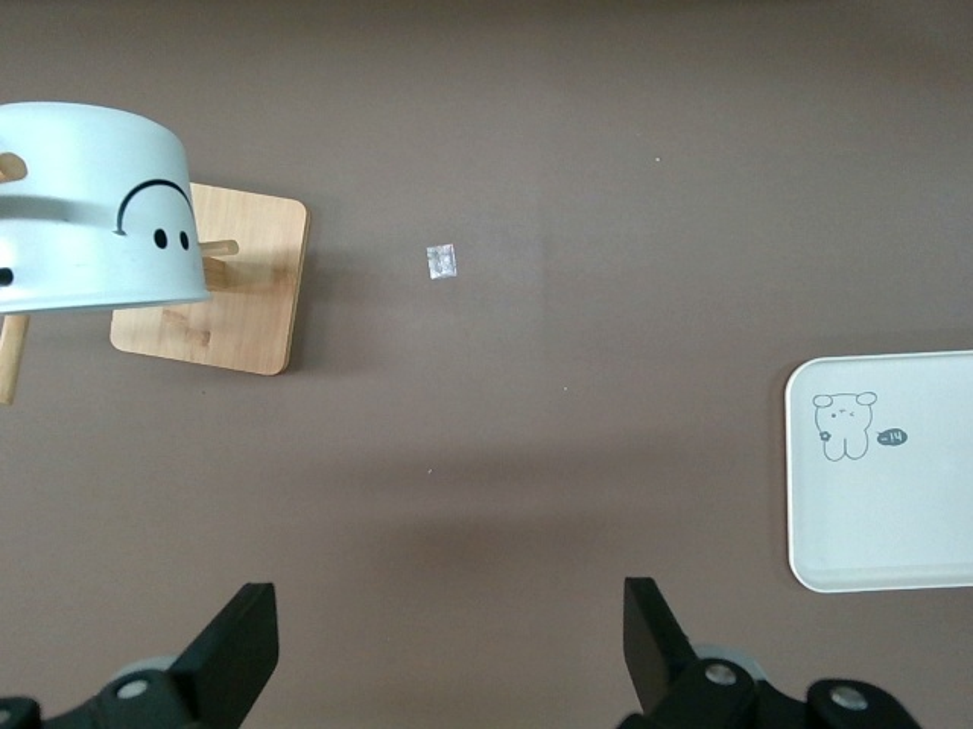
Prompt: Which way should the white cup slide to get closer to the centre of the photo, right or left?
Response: right

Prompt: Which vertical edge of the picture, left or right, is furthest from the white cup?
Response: right

